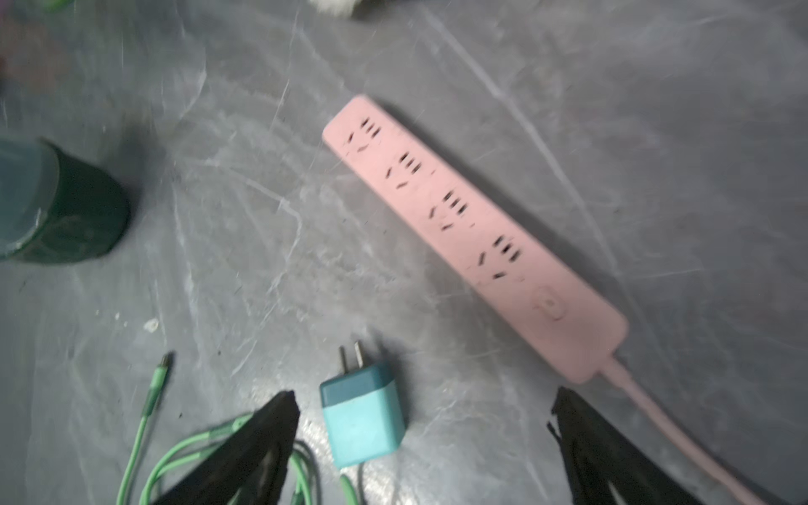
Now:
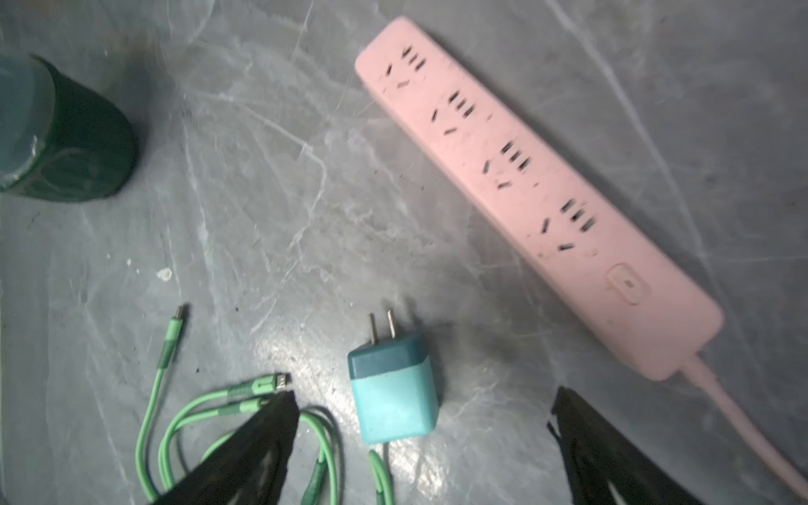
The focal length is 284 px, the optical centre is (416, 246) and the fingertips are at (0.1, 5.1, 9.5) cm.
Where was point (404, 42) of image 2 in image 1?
[362, 115]
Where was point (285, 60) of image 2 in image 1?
[264, 129]
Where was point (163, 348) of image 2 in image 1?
[148, 396]
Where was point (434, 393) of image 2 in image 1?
[399, 415]
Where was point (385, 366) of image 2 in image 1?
[353, 392]
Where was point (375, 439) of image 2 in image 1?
[344, 463]
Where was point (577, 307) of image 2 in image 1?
[513, 326]
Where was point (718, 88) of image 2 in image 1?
[616, 138]
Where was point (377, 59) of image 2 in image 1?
[340, 129]
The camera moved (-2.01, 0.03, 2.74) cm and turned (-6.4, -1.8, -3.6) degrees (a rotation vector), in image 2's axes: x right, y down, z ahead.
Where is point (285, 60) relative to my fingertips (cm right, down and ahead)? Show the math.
Same point in image 1: (264, 129)
Lens distortion: small, but non-square pixels can throw off triangulation
Depth by eye ≈ 22.7 cm
Right of the camera ≈ -10.6 cm
Down from the camera ≈ -13.9 cm
From the fingertips = (right, down, depth) − fingertips = (-10.6, -13.9, 22.7) − (0.1, 5.1, 9.5) = (-10.7, -19.0, 13.2) cm
Would closing now pinch that exact spot? no
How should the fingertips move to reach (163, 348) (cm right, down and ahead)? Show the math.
Same point in image 1: (148, 396)
Lens distortion: small
Without the rotation = (148, 396) rotated by (6.4, 1.8, 3.6) degrees = (169, 339)
Disparity in y = 339 − 348 = -9 px, too small to triangulate
Depth by eye ≈ 19.7 cm
Right of the camera ≈ -17.6 cm
Down from the camera ≈ 6.7 cm
From the fingertips = (right, down, depth) − fingertips = (-17.6, 6.7, 19.7) − (0.1, 5.1, 9.5) = (-17.7, 1.6, 10.2) cm
Would closing now pinch that exact spot? no
